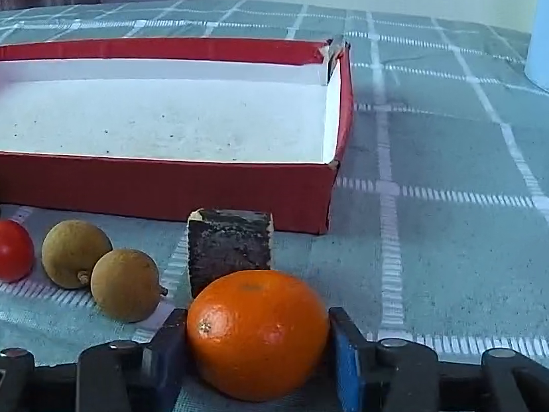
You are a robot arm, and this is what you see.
**Question:** If you cut the photo in half but wanted to keep the part of the shallow red box at <154, 127>, which half would you throw away, left or right?
**Answer:** right

**Question:** Would turning the camera left swing it away from or toward the shallow red box at <154, 127>?
**Answer:** toward

